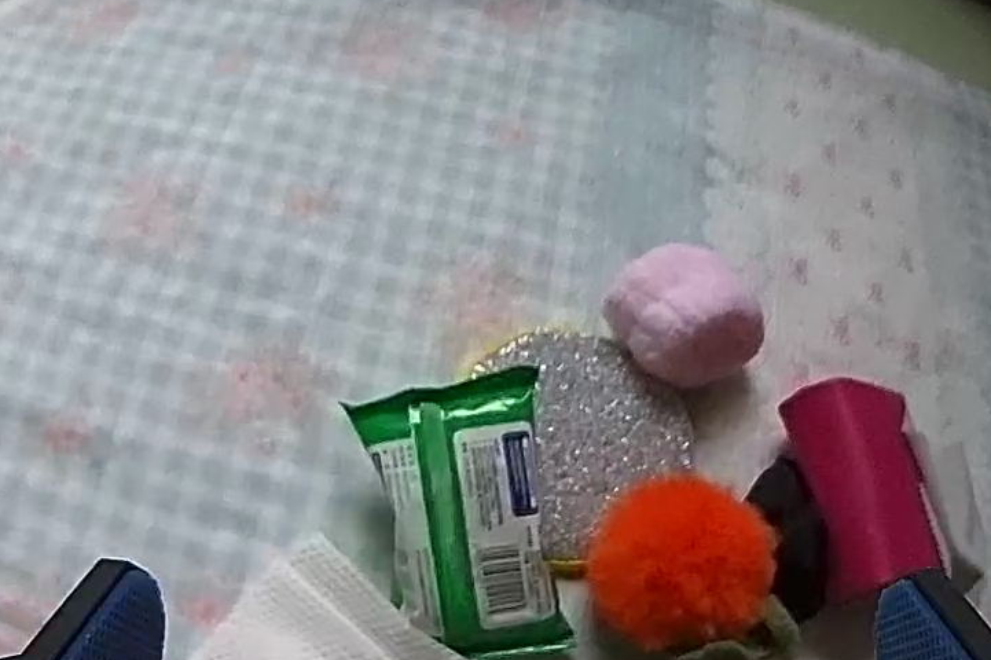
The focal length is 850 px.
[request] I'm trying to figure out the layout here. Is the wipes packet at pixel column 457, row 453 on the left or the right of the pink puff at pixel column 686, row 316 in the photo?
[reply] left
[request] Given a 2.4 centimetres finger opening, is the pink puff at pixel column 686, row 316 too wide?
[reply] yes
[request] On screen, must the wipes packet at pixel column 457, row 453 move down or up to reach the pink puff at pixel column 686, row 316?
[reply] up
